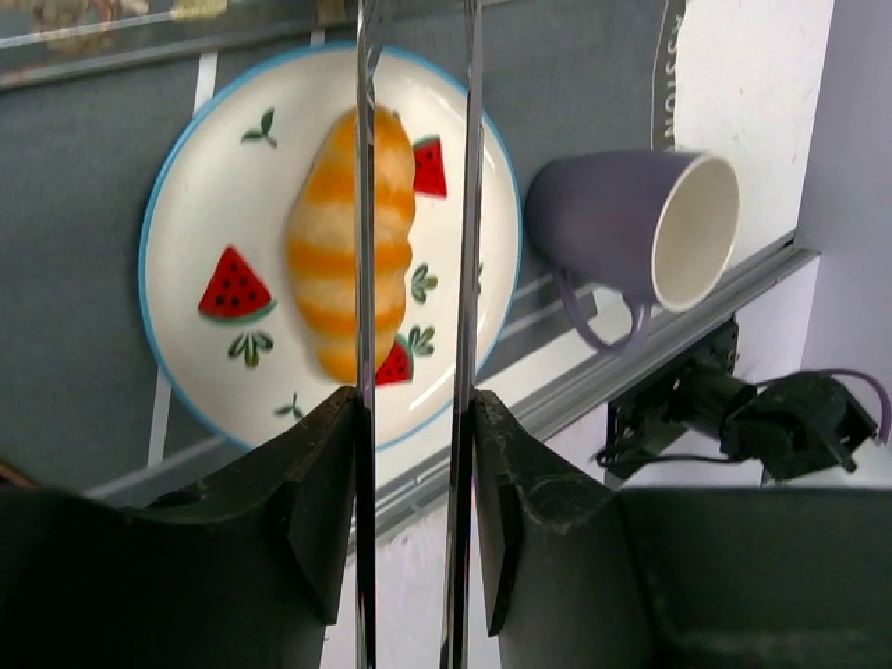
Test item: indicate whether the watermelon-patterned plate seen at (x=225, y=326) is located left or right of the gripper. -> left
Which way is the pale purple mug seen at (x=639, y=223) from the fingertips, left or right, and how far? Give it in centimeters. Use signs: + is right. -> 10.7
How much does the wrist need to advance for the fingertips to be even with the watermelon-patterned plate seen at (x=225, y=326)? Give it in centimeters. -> 8.1
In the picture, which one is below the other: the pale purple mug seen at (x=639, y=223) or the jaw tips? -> the jaw tips
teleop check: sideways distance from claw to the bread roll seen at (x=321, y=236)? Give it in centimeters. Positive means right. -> -4.4
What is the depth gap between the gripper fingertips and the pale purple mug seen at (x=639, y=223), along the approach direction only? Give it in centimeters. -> 13.8
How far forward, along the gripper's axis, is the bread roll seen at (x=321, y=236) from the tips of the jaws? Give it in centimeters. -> 10.0
